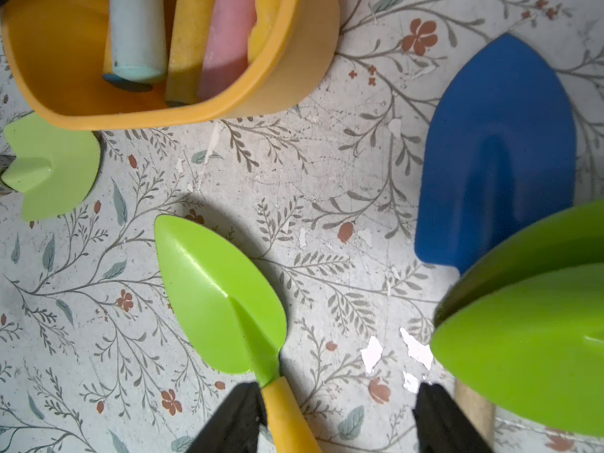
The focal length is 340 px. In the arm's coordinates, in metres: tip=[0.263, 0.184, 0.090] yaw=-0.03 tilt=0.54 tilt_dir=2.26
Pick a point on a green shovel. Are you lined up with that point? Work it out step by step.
Green shovel: at (217, 293)
Spot straight below the gripper: (404, 303)
Error right in the picture ≈ -0.115 m
Error up in the picture ≈ -0.007 m, ignoring height (the point only appears above the landing spot because of the viewpoint)
Picture right, in the arm's axes = (cos(yaw), sin(yaw)) = (cos(-0.03), sin(-0.03)) = (1.000, -0.030)
Picture up, in the arm's axes = (-sin(yaw), cos(yaw)) = (0.030, 1.000)
Move = error right × picture right + error up × picture up = -0.115 × (1.000, -0.030) + (-0.007) × (0.030, 1.000) = (-0.115, -0.004) m
Target = tip + move = (0.263, 0.184) + (-0.115, -0.004) = (0.148, 0.180) m
Distance to move = √((-0.115)² + (-0.004)²) = 0.115 m
Lined up (within 0.02 m)? 0.115 ≥ 0.02, so no
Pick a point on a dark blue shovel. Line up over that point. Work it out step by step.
Dark blue shovel: at (496, 150)
Spot straight below the gripper: (404, 303)
Error right in the picture ≈ 0.040 m
Error up in the picture ≈ 0.069 m
Picture right, in the arm's axes = (cos(yaw), sin(yaw)) = (cos(-0.03), sin(-0.03)) = (1.000, -0.030)
Picture up, in the arm's axes = (-sin(yaw), cos(yaw)) = (0.030, 1.000)
Move = error right × picture right + error up × picture up = 0.040 × (1.000, -0.030) + 0.069 × (0.030, 1.000) = (0.042, 0.068) m
Target = tip + move = (0.263, 0.184) + (0.042, 0.068) = (0.305, 0.252) m
Distance to move = √(0.042² + 0.068²) = 0.080 m
Lined up already (within 0.02 m)? 0.080 ≥ 0.02, so no
